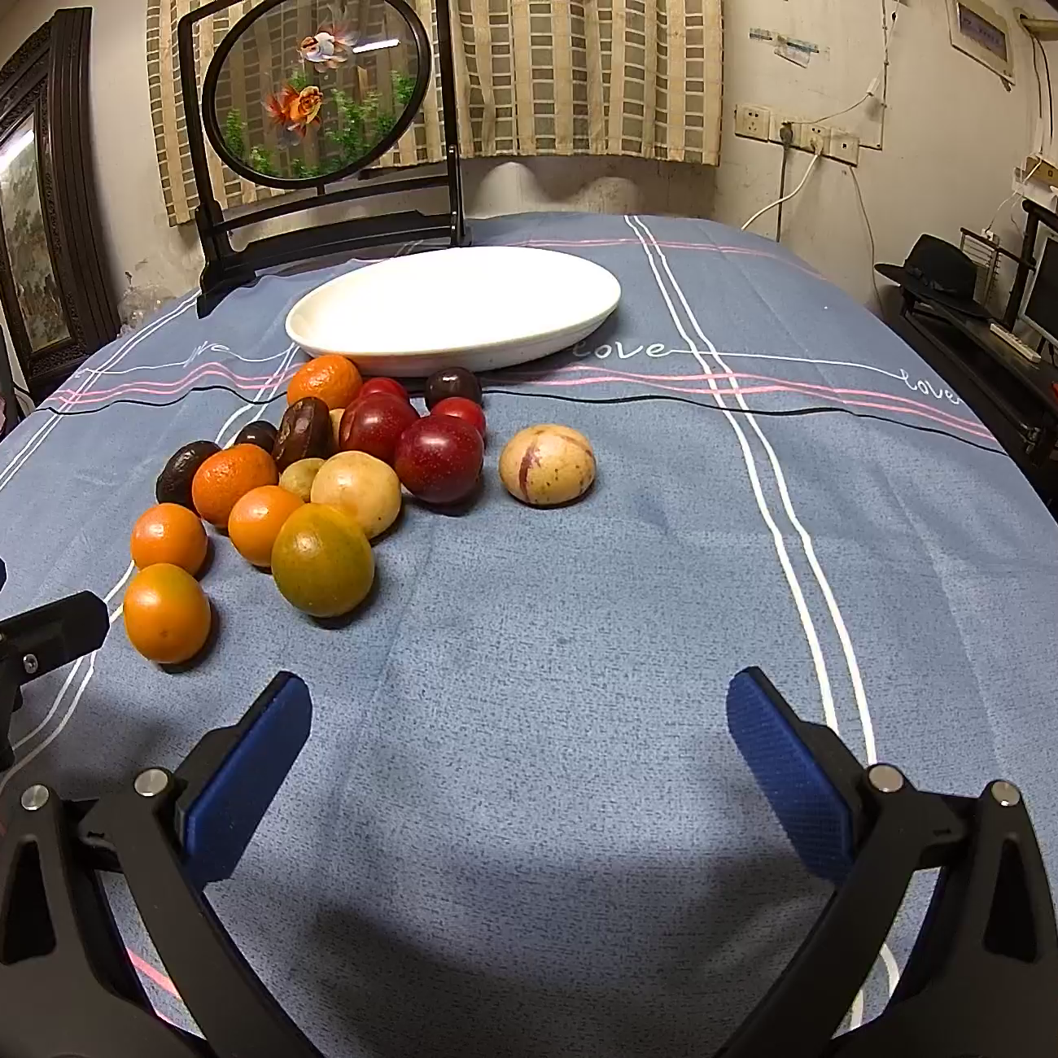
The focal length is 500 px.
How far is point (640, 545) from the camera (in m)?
0.20
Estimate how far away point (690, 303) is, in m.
0.37
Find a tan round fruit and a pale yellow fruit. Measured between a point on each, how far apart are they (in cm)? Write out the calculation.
Tan round fruit: pixel (548, 465), depth ≈ 20.0 cm
Pale yellow fruit: pixel (299, 475), depth ≈ 20.7 cm
Gap in the image plane ≈ 11.0 cm
Depth gap = 20.7 - 20.0 = 0.7 cm
Straight-line distance = √(gap in the image plane² + depth gap²) = √(11.0² + 0.7²) = 11.0 cm
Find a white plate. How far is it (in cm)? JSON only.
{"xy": [470, 306], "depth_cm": 38.4}
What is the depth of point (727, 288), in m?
0.39
